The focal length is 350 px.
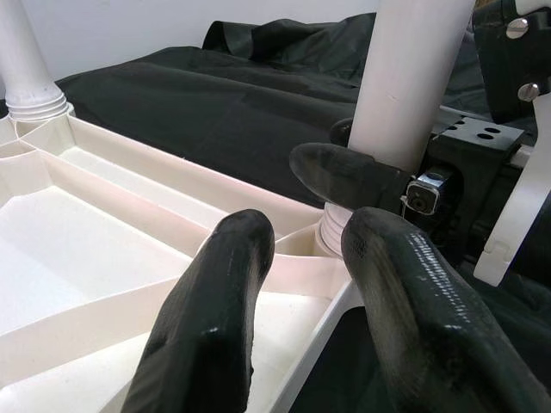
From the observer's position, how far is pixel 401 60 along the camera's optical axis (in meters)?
0.14

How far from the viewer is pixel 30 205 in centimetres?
26.9

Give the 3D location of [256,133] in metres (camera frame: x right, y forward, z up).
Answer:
(-0.024, 0.386, 0.081)

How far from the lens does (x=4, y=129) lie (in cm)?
30.7

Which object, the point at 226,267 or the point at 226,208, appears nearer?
the point at 226,267

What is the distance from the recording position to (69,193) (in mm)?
283

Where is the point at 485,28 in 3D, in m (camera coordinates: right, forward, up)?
(0.069, 0.116, 0.060)

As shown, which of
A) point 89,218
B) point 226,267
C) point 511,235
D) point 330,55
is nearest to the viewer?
point 226,267

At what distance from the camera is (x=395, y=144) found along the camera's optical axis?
15.9 centimetres

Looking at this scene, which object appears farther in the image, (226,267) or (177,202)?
(177,202)

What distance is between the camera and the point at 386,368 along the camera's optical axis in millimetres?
70

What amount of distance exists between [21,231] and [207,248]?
239 mm

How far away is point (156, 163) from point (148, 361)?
0.25m

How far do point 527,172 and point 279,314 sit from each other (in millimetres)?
135

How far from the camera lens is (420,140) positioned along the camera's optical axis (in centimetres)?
15.7

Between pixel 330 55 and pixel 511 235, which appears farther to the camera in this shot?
pixel 330 55

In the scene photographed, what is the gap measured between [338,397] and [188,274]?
0.486ft

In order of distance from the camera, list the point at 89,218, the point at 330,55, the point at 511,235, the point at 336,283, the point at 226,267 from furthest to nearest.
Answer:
1. the point at 330,55
2. the point at 89,218
3. the point at 336,283
4. the point at 511,235
5. the point at 226,267

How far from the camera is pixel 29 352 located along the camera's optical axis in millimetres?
167

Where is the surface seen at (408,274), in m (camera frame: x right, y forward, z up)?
(0.024, 0.064, -0.012)

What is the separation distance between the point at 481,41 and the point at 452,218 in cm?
6.6

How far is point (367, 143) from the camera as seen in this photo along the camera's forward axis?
168mm

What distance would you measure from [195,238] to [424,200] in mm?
150
